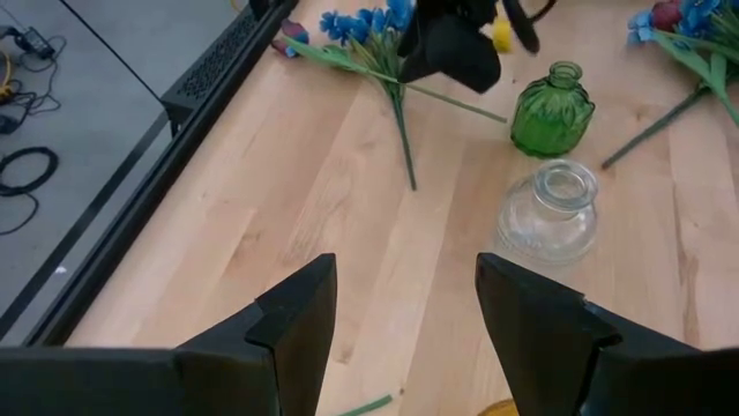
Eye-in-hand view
### Checking: how far is pixel [457, 117] from my camera right now? Answer in centimetres.
41 centimeters

### Give me the range from the camera to pixel [40, 379]. Answer in centimetres.
4 centimeters

### Looking at this photo, is pixel [25, 89] or pixel [14, 168] farther from where the picture was taken?
pixel [25, 89]

### Pixel [69, 133] or pixel [443, 127]: which one is farther away from the camera?
pixel [69, 133]

